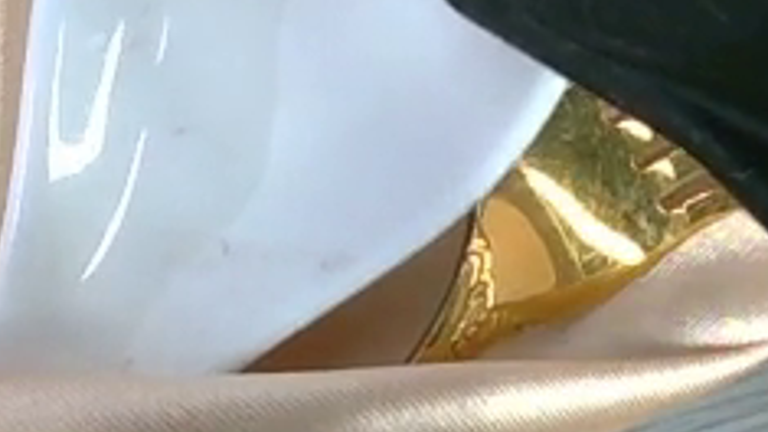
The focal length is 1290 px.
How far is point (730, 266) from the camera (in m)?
0.14
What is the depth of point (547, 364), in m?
0.13
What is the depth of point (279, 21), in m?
0.12
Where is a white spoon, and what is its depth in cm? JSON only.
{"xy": [263, 112], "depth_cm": 12.0}
